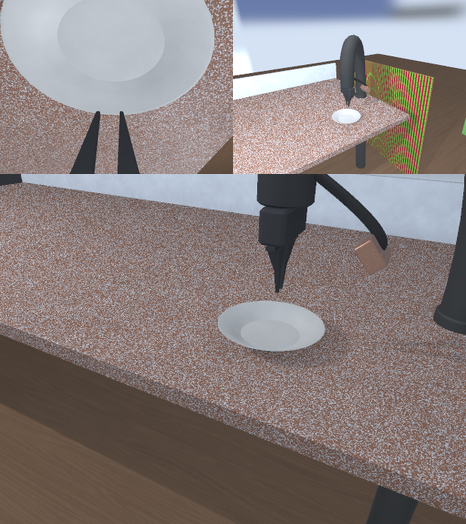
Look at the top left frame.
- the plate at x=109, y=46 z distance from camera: 7 inches
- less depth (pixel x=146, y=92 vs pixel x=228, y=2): pixel x=228, y=2
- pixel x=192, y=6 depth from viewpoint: 5 inches
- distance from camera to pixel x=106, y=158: 16 inches
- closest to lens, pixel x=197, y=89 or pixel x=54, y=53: pixel x=54, y=53
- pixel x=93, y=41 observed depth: 7 inches
